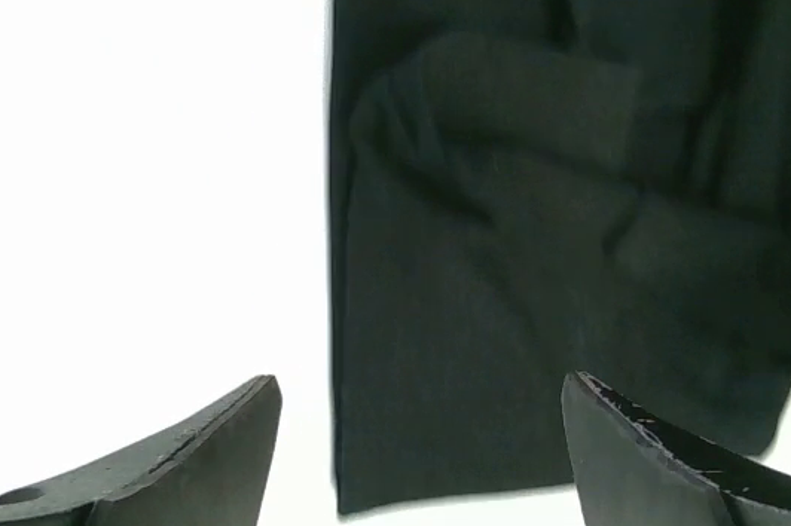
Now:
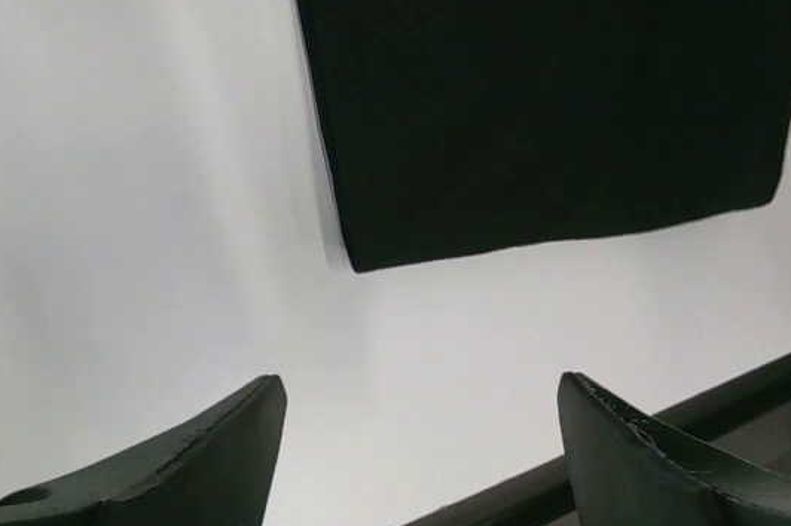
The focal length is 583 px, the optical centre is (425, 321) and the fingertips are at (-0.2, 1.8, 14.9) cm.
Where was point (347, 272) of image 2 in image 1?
[334, 513]
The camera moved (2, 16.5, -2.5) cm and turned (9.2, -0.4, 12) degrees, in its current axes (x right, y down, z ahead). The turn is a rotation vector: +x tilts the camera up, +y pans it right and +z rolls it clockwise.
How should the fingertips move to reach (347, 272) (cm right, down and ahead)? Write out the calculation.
Same point in image 1: (334, 513)
Lens distortion: small
With the camera's turn undone = (334, 513) rotated by (-9.2, 0.4, -12) degrees = (387, 639)
Shift in y = 639 - 272 = 367 px
Pixels from centre = 639 - 321 = 318 px
Depth = (focal length · move down - pixels from centre · move ahead) / shift = (583 · 16.5 - 318 · (-2.5)) / 367 = (9619.5 - (-795)) / 367 = 10414.5 / 367 = 28.4 cm
Right of the camera = (x - centre x) · depth / focal length = (347 - 425) · 28.4 / 583 = -3.8 cm
Down from the camera = (y - centre y) · depth / focal length = (272 - 321) · 28.4 / 583 = -2.4 cm
From the fingertips = (right, down, depth) - fingertips = (-3.8, -2.4, 28.4) - (-0.2, 1.8, 14.9) = (-3.6, -4.2, 13.5) cm
Between the fingers? no
